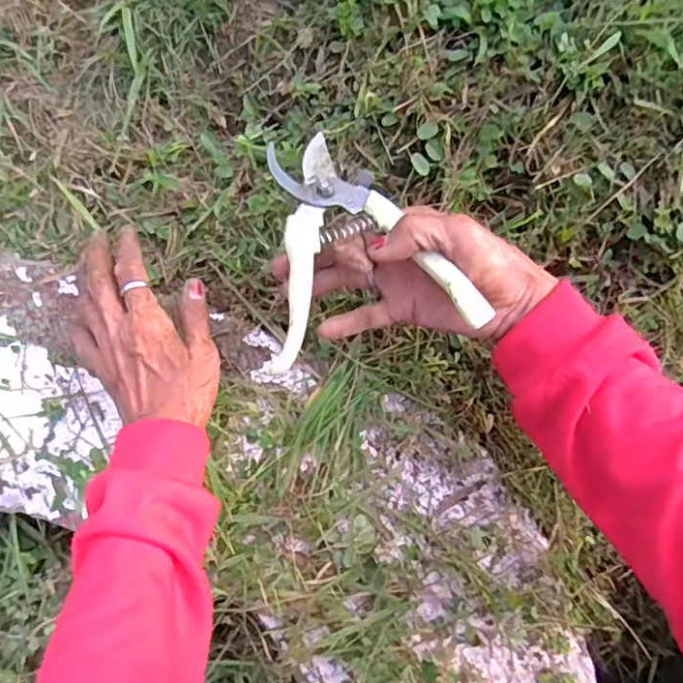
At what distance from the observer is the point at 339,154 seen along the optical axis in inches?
16.21

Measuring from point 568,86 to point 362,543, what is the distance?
334mm

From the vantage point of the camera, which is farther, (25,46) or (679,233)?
(25,46)

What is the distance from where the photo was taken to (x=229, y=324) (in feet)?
1.35

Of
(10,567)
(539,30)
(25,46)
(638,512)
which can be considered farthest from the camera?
(10,567)

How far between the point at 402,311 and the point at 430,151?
0.12 metres

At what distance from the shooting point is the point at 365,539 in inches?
15.65

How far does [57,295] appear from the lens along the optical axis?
1.365 feet

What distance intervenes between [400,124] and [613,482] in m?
0.26

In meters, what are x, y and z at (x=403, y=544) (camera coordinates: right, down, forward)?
(0.045, 0.146, 0.414)

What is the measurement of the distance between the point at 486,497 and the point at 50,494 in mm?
319

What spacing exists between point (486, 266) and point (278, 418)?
0.607 ft

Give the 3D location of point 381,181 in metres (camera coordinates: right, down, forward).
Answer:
(0.028, -0.112, 0.411)

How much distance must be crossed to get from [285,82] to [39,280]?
0.23 metres

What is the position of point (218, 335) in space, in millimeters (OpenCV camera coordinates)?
(-88, -4, 412)

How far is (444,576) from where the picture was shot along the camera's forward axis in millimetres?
419

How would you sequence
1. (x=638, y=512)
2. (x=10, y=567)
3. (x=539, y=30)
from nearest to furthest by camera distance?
(x=638, y=512) < (x=539, y=30) < (x=10, y=567)

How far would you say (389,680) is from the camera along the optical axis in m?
0.41

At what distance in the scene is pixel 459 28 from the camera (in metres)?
0.40

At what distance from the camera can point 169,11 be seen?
0.41 meters

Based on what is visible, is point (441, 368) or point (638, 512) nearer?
point (638, 512)

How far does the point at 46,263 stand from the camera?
1.354 feet

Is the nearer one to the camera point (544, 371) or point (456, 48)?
point (544, 371)
